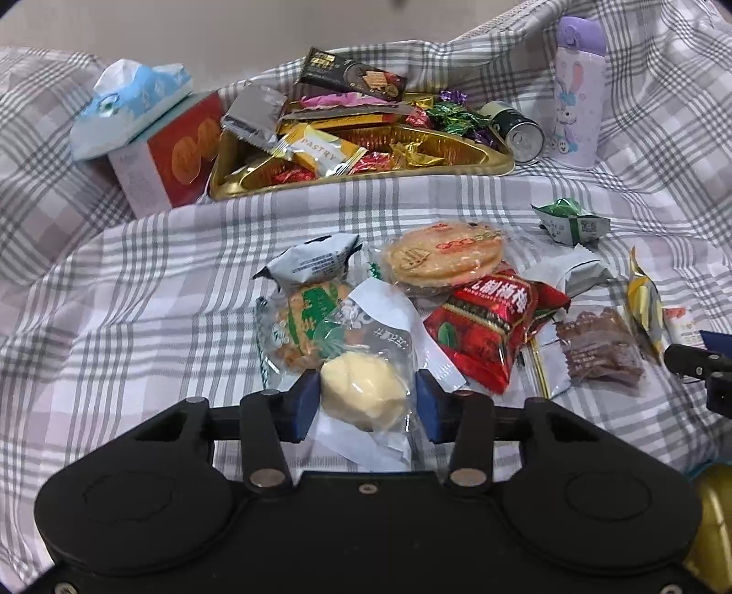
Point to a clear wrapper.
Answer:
[363, 395]

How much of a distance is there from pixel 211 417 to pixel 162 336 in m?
0.147

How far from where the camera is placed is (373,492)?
5.7 cm

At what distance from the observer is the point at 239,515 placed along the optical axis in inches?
1.91

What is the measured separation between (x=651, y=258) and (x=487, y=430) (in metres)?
0.269

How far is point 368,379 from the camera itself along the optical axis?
5.56 inches

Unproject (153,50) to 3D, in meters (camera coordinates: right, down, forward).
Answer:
(-0.288, -0.331, 0.293)

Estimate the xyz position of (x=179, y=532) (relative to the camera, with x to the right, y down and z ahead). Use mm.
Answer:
(-31, 39, 40)

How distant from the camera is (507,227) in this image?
258mm

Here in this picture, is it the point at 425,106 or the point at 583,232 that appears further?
the point at 425,106

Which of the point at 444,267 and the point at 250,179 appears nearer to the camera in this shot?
the point at 444,267

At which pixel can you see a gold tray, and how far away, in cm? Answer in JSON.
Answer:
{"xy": [457, 166], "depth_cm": 27.9}

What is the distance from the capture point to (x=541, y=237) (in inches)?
9.79

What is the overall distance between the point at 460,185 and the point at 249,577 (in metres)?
0.290

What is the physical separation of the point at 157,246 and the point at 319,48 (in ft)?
1.058

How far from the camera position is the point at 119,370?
7.16 inches

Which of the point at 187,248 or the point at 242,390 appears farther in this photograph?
the point at 187,248

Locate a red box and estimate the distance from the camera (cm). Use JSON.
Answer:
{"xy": [179, 151], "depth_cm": 27.8}

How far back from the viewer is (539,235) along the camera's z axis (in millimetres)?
252

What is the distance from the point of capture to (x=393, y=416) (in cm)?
13.9
